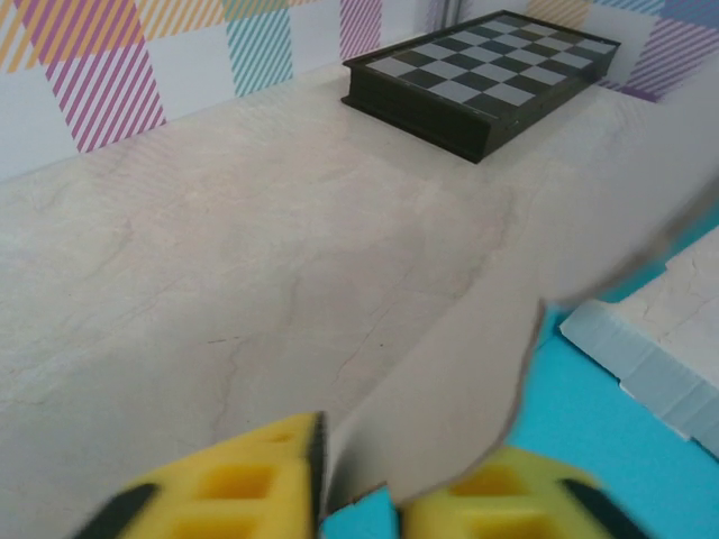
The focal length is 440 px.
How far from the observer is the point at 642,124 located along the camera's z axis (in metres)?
0.50

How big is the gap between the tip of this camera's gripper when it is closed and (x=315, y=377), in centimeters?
15.4

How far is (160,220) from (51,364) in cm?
13.1

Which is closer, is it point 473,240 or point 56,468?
point 56,468

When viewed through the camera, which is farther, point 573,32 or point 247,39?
point 573,32

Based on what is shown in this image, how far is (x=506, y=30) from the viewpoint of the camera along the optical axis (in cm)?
59.2

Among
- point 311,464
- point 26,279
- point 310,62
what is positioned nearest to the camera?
point 311,464

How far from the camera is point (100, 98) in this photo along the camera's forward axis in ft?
1.25

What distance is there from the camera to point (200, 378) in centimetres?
23.9

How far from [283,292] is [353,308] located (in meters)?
0.05

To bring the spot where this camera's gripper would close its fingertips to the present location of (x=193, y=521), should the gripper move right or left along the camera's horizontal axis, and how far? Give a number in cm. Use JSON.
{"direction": "left", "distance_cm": 2.1}

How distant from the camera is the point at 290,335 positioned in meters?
0.26

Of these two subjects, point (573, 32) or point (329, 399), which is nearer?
point (329, 399)

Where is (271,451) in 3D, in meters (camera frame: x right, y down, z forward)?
(-0.013, 0.030, 0.072)

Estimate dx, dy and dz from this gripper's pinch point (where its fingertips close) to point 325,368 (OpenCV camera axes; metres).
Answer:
(-0.016, 0.020, 0.156)

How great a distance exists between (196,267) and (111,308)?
0.06 metres

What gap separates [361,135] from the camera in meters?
0.44

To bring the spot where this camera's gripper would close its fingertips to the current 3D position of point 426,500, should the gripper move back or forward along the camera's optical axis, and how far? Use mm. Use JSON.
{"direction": "back", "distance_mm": 35}

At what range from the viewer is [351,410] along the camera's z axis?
232 millimetres

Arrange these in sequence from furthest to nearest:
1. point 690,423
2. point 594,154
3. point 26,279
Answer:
point 594,154, point 26,279, point 690,423

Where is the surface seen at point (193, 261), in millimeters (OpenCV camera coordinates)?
(-110, -7, 304)

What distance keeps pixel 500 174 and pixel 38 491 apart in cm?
39.6

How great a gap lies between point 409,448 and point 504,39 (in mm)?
625

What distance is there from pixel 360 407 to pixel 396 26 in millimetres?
604

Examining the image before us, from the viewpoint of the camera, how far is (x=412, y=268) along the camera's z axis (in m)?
0.31

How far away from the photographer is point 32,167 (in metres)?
0.37

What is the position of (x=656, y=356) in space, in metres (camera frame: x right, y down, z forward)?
(0.170, 0.048, 0.244)
